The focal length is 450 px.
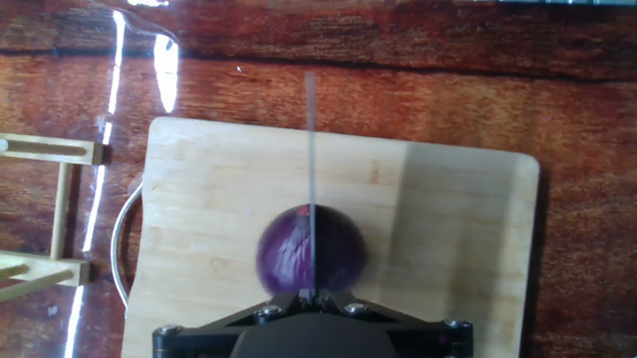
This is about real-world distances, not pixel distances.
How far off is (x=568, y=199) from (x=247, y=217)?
0.897 feet

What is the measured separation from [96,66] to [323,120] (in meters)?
0.224

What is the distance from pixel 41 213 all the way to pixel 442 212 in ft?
1.217

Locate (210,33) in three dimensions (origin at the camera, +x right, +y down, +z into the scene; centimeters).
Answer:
(-10.3, -13.1, 41.8)

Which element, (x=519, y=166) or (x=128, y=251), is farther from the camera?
(x=128, y=251)

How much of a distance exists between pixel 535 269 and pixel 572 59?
0.182m

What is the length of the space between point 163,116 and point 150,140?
24 mm

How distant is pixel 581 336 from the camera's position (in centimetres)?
37.5

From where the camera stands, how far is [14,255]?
0.418m

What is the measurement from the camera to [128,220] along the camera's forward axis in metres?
0.418

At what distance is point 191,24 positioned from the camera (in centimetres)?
42.0

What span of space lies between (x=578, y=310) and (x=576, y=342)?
26 millimetres

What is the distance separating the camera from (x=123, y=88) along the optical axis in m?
0.425

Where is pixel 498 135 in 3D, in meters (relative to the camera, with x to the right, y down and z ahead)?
(0.152, -0.034, 0.388)

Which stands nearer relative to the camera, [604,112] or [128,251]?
[604,112]

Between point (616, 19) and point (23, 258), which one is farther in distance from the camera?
point (23, 258)

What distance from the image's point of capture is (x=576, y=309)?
37.6 centimetres

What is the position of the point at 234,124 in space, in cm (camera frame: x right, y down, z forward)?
(-7.7, -4.4, 39.6)

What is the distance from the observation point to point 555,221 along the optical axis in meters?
0.381

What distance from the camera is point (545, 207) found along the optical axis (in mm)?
382

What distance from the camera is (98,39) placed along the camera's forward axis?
429mm
